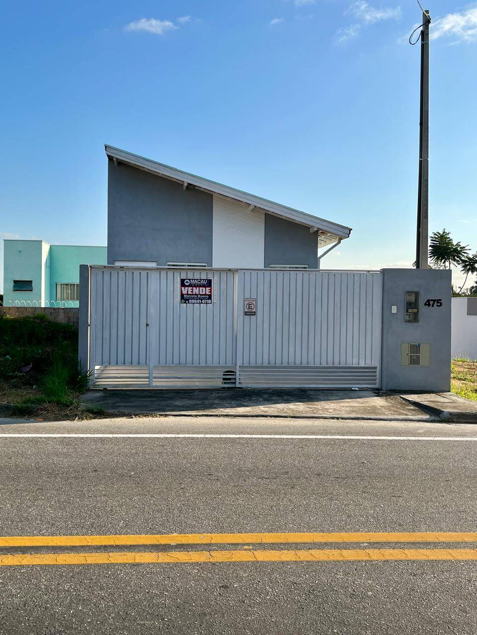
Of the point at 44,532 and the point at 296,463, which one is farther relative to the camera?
the point at 296,463

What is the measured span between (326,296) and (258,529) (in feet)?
23.4

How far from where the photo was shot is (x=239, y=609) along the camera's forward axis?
8.87ft

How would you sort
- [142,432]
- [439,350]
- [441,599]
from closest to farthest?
1. [441,599]
2. [142,432]
3. [439,350]

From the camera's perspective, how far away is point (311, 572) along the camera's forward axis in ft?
10.2

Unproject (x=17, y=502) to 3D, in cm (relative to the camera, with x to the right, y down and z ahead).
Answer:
(-182, 153, 405)

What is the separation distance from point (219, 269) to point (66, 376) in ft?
11.9

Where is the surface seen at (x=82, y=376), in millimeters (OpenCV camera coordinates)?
(-3047, 1158, 9617)

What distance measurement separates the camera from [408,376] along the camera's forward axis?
33.3 feet

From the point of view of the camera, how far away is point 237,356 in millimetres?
10109

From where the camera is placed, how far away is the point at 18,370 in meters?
10.5

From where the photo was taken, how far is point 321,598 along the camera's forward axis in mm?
2834

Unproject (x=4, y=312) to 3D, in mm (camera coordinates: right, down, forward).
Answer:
(-7717, -156, 16281)

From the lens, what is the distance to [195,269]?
999cm

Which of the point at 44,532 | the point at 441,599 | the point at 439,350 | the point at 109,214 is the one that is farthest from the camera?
the point at 109,214

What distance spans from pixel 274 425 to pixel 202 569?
4131mm

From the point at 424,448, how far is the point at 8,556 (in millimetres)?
4642

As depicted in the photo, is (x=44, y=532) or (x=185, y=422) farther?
(x=185, y=422)

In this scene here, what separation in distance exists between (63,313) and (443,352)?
11.7m

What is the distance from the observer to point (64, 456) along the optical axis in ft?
17.4

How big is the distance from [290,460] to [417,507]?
1538 millimetres

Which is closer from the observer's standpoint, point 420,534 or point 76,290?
point 420,534

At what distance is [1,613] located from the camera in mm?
2641
